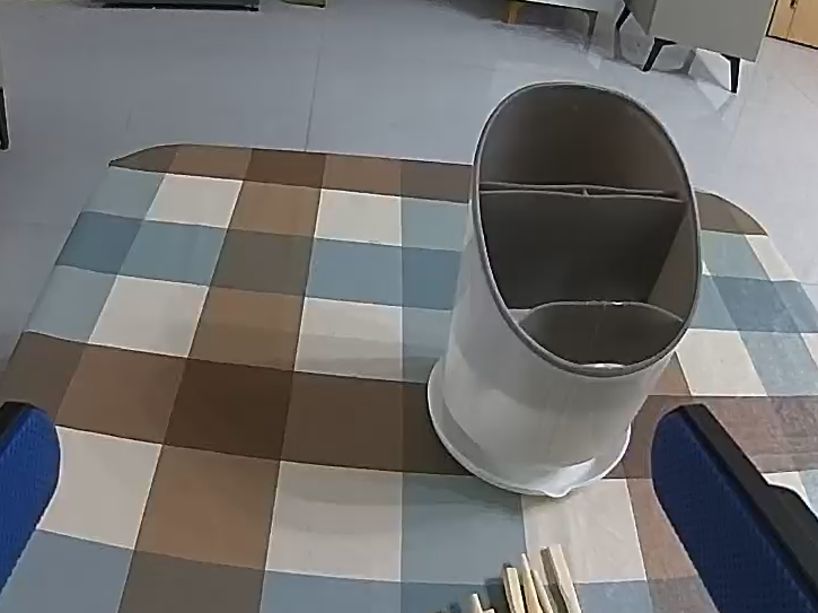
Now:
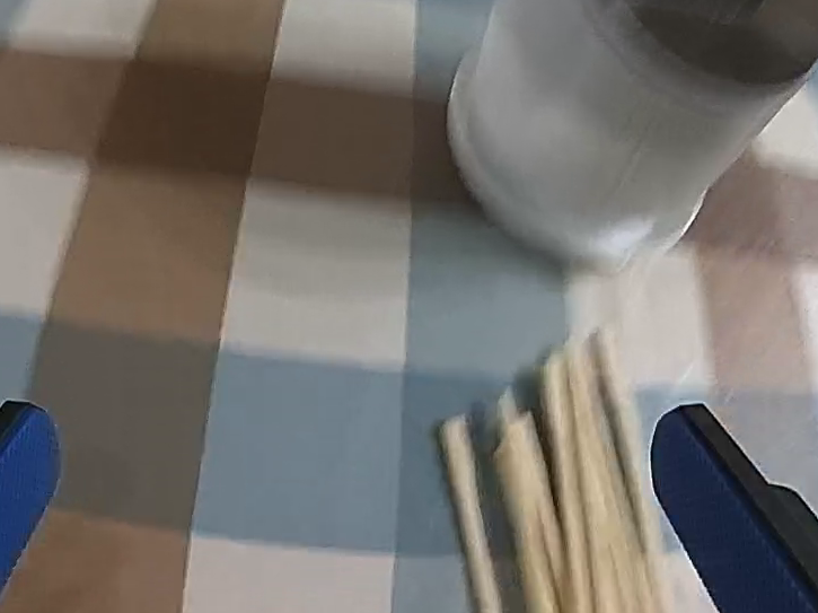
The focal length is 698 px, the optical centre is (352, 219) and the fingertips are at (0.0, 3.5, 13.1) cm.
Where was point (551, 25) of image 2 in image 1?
[485, 336]
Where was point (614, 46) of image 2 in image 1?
[531, 348]
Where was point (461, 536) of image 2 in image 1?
out of view
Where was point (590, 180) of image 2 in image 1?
[530, 440]
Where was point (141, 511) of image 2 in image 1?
out of view
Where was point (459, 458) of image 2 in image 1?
out of view
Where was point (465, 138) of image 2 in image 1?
[440, 414]
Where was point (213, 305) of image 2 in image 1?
[259, 542]
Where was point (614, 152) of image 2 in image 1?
[543, 421]
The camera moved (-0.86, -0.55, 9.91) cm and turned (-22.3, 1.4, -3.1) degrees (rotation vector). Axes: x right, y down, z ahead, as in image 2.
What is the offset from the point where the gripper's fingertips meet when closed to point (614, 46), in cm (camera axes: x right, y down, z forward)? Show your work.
Match in image 1: (531, 348)
Lens distortion: too large to triangulate
Estimated depth ≈ 17.9 cm
Right of the camera ≈ 7.2 cm
Down from the camera ≈ -4.8 cm
From the fingertips = (right, down, depth) − fingertips = (7.2, -4.8, 17.9) − (0.0, 3.5, 13.1) = (7.2, -8.3, 4.8) cm
If I closed now, would that point be between the fingertips? no
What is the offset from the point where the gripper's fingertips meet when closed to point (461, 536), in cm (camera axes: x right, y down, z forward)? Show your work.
Match in image 1: out of view, so can't triangulate
Estimated depth ≈ 20.4 cm
Right of the camera ≈ 3.5 cm
Down from the camera ≈ 10.1 cm
From the fingertips = (right, down, depth) − fingertips = (3.5, 10.1, 20.4) − (0.0, 3.5, 13.1) = (3.5, 6.6, 7.3) cm
If I closed now, would that point be between the fingertips? no
